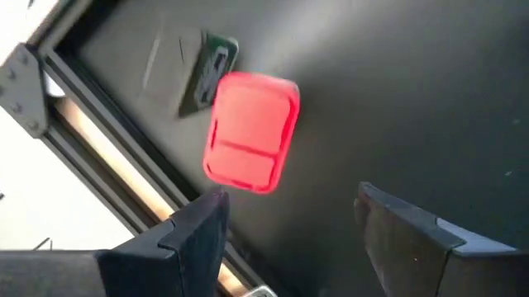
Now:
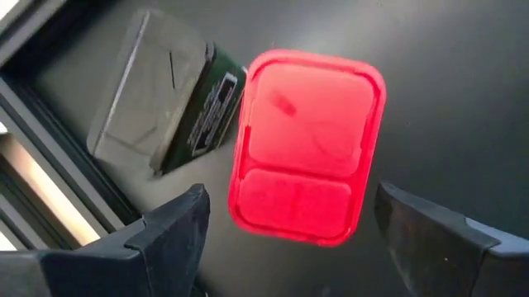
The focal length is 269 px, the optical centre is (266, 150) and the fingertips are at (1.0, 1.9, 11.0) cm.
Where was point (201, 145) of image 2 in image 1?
[203, 100]
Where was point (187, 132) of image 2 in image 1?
[193, 89]
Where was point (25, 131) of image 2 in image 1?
[77, 94]
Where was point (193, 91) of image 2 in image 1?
[195, 67]
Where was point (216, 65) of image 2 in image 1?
[210, 44]
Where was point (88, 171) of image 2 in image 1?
[124, 123]
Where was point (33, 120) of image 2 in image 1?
[83, 86]
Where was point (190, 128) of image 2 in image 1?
[195, 87]
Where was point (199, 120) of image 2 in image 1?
[201, 81]
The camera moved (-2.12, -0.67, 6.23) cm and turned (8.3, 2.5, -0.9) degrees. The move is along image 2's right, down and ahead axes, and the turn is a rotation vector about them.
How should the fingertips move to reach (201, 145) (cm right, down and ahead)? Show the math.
In image 1: (203, 100)
Lens distortion: small
Corrected for the turn = (203, 100) rotated by (-8.3, -2.5, 0.9) degrees = (192, 138)
Disparity in x = 192 − 201 = -9 px, too small to triangulate
Depth by eye ≈ 14.4 cm
Right of the camera = (x − centre x) × depth / focal length = (201 − 266) × 14.4 / 269 = -3.5 cm
Down from the camera = (y − centre y) × depth / focal length = (145 − 150) × 14.4 / 269 = -0.3 cm
Offset = (right, down, depth) − fingertips = (-3.5, -0.3, 14.4) − (1.0, 1.9, 11.0) = (-4.5, -2.2, 3.4) cm
Between the fingers? no
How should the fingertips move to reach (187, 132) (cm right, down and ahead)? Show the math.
In image 1: (193, 89)
Lens distortion: small
Corrected for the turn = (193, 89) rotated by (-8.3, -2.5, 0.9) degrees = (183, 127)
Disparity in y = 127 − 132 = -5 px, too small to triangulate
Depth by eye ≈ 11.5 cm
Right of the camera = (x − centre x) × depth / focal length = (187 − 266) × 11.5 / 269 = -3.4 cm
Down from the camera = (y − centre y) × depth / focal length = (132 − 150) × 11.5 / 269 = -0.8 cm
Offset = (right, down, depth) − fingertips = (-3.4, -0.8, 11.5) − (1.0, 1.9, 11.0) = (-4.4, -2.7, 0.5) cm
Between the fingers? no
